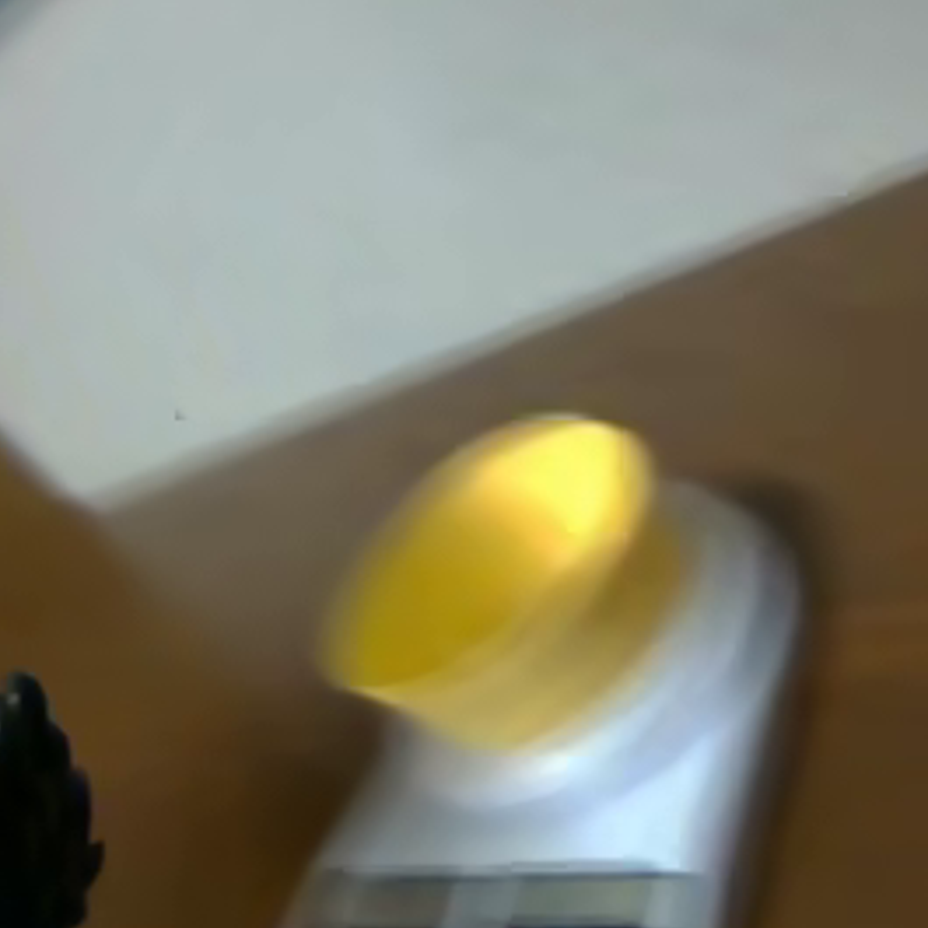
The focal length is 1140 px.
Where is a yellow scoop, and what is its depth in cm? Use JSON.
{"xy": [509, 593], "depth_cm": 41.8}
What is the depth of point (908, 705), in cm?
33.0
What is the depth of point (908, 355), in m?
0.475
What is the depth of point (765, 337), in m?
0.560
